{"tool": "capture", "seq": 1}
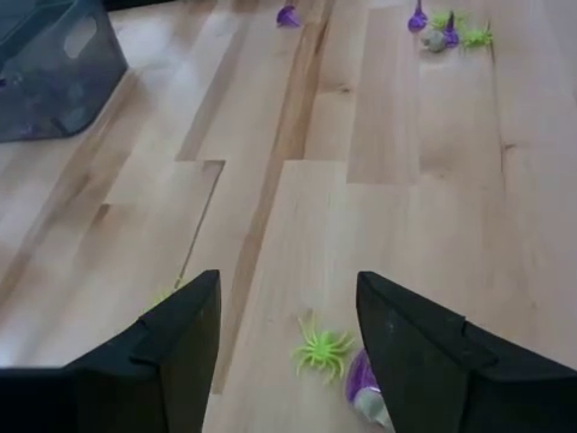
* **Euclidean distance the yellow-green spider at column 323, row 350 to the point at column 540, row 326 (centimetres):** 9.4
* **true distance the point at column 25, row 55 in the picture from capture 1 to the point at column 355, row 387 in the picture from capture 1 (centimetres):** 31.8
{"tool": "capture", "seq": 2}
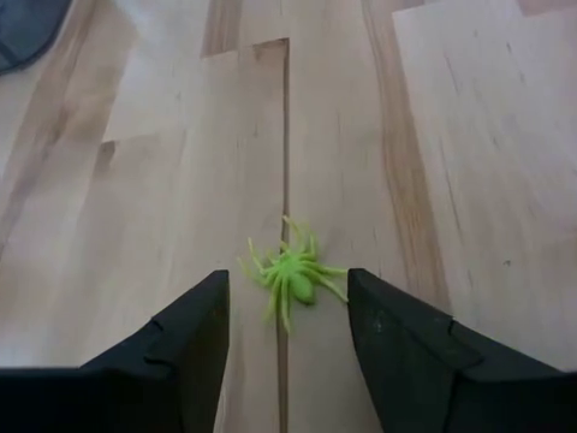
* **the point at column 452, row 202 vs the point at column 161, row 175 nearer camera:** point at column 452, row 202
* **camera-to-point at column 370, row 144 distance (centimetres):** 13.5
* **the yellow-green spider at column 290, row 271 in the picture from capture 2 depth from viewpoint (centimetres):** 11.8
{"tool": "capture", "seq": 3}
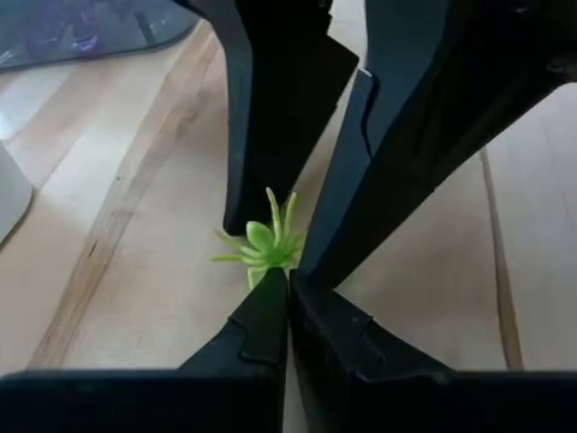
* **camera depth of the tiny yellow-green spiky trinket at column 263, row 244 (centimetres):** 11.6
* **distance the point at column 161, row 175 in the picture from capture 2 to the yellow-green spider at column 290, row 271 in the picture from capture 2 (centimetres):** 6.9
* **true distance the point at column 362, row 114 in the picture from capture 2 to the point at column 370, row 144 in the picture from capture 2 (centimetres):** 1.4
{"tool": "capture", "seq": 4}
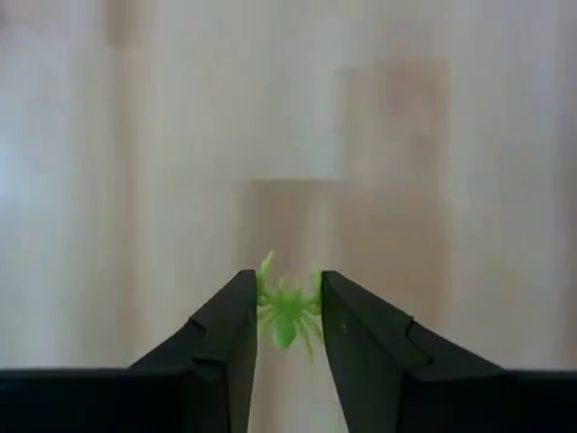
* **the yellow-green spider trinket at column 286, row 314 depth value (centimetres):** 10.9
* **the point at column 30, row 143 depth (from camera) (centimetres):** 18.1
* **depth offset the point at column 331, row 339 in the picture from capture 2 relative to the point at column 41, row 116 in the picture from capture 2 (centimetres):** -8.4
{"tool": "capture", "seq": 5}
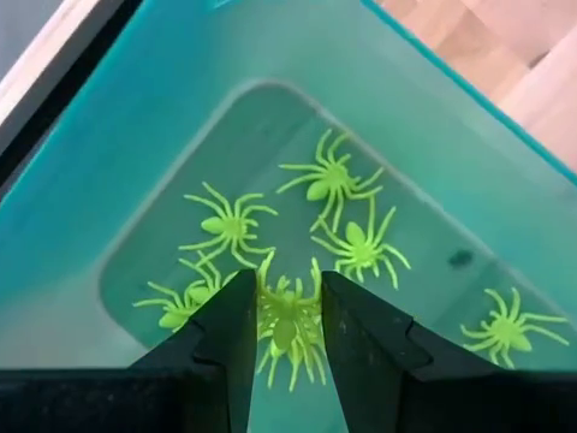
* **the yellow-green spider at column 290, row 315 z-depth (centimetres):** 14.1
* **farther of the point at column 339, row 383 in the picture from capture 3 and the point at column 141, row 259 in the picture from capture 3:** point at column 141, row 259 in the picture from capture 3
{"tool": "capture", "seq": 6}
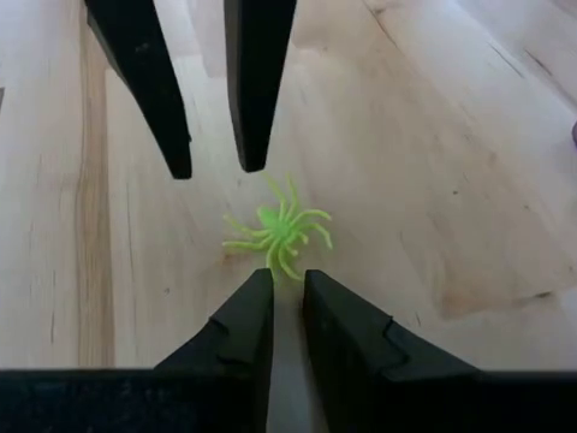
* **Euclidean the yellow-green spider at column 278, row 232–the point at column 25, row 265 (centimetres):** 7.8
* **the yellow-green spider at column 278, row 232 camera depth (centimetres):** 12.2
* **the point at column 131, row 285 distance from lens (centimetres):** 11.0
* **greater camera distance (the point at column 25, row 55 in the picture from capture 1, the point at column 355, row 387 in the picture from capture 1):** point at column 25, row 55 in the picture from capture 1
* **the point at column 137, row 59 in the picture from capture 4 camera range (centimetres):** 17.6
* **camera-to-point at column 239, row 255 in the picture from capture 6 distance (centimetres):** 11.7
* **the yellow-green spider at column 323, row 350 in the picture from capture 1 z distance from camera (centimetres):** 18.4
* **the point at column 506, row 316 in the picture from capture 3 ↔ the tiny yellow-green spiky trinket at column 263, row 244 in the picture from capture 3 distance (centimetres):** 6.5
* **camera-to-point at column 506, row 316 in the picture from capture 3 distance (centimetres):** 9.9
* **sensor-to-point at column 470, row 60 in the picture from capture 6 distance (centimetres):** 17.6
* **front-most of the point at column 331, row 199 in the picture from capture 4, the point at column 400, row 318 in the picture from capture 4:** point at column 400, row 318 in the picture from capture 4
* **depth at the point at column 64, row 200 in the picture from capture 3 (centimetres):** 15.4
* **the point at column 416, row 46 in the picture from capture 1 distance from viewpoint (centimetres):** 32.1
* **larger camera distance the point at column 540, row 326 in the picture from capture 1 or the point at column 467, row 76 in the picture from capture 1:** point at column 467, row 76 in the picture from capture 1
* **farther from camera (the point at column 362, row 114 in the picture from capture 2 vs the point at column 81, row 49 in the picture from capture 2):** point at column 81, row 49 in the picture from capture 2
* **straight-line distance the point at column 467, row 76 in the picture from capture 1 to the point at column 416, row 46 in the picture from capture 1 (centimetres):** 5.6
